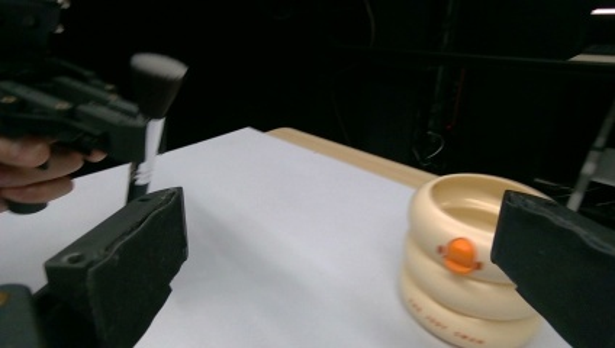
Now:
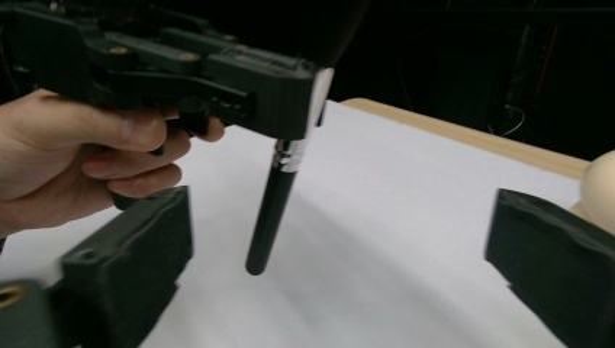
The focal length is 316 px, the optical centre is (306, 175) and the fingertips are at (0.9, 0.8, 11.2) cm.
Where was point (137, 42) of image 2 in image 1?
[26, 92]
